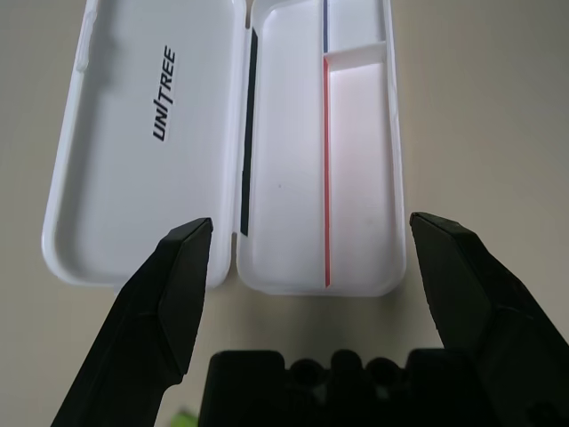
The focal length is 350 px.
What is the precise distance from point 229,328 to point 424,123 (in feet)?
0.490

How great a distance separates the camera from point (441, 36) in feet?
0.647

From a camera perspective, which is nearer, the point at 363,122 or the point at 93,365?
the point at 93,365

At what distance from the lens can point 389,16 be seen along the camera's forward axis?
0.206 meters

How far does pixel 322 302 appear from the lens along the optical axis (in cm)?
17.4

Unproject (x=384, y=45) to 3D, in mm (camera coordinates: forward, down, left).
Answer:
(199, -96, -57)

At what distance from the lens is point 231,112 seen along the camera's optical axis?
204 mm

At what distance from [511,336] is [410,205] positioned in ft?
0.363

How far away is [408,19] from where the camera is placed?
0.206 m

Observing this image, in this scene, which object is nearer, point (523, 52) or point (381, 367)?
point (381, 367)

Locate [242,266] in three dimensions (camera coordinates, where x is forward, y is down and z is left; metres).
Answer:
(0.182, 0.027, 0.022)

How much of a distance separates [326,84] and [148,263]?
15.5 cm

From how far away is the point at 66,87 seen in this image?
0.888ft

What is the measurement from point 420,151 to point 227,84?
11.6cm

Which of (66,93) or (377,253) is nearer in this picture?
(377,253)

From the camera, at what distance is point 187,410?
0.178 metres

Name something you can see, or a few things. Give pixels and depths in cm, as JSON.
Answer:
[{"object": "open case", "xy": [232, 141], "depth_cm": 19.9}]

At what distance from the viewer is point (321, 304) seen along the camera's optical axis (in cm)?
17.4
